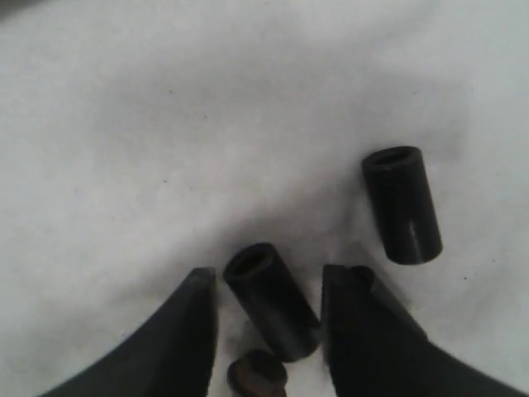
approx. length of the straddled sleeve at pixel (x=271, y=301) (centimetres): 3.8
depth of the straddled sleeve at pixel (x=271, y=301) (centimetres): 12.1
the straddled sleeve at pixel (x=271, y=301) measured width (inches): 0.7
